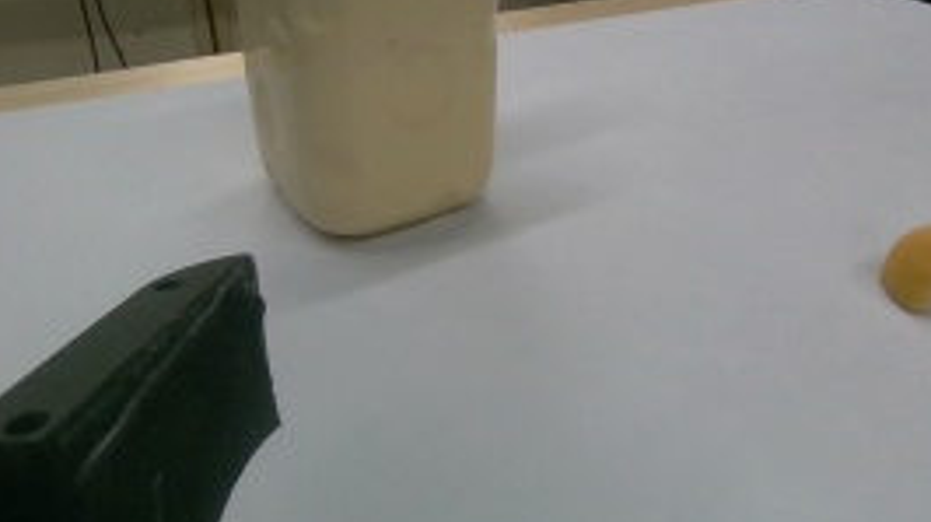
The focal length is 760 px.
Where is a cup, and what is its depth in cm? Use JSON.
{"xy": [369, 68], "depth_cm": 25.9}
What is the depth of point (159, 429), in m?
0.07
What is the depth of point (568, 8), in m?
0.65
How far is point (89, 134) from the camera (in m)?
0.36
